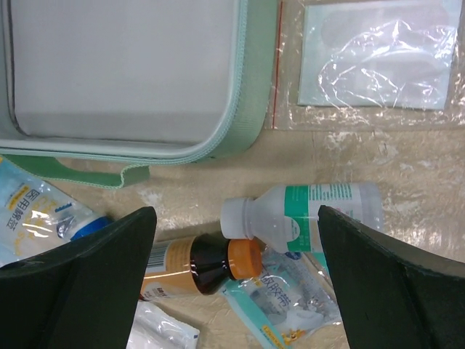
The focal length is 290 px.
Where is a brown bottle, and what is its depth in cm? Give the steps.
Pixel: (189, 265)
Endpoints: (197, 237), (202, 293)
Span in the image = √((202 − 197)² + (293 − 237)²) = 56 px
Physical span ≈ 3.9 cm
Depth = focal length × physical span / span in the image = 290 × 3.9 / 56 = 20.2 cm
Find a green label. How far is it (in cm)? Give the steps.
Pixel: (296, 198)
Endpoints: (295, 186), (298, 251)
Span in the image = √((298 − 295)² + (251 − 186)²) = 65 px
Physical span ≈ 4.0 cm
Depth = focal length × physical span / span in the image = 290 × 4.0 / 65 = 17.8 cm
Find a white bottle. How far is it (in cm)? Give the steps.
Pixel: (281, 217)
Endpoints: (300, 185), (303, 251)
Span in the image = √((303 − 300)² + (251 − 185)²) = 66 px
Physical span ≈ 4.1 cm
Depth = focal length × physical span / span in the image = 290 × 4.1 / 66 = 18.0 cm
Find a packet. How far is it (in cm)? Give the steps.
Pixel: (283, 305)
Endpoints: (245, 323), (315, 278)
Span in the image = √((315 − 245)² + (323 − 278)²) = 83 px
Physical span ≈ 6.6 cm
Depth = focal length × physical span / span in the image = 290 × 6.6 / 83 = 23.1 cm
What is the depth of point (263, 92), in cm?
18.5
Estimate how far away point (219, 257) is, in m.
0.197
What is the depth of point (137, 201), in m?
0.252
